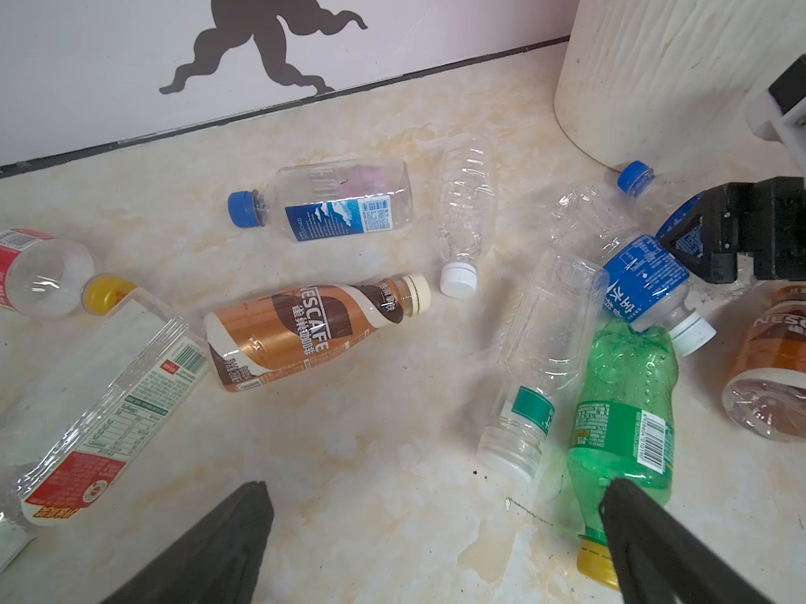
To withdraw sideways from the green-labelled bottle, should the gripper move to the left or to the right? left
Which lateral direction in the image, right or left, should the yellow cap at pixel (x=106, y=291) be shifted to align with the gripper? right
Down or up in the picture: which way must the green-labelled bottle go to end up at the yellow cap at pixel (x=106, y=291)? up
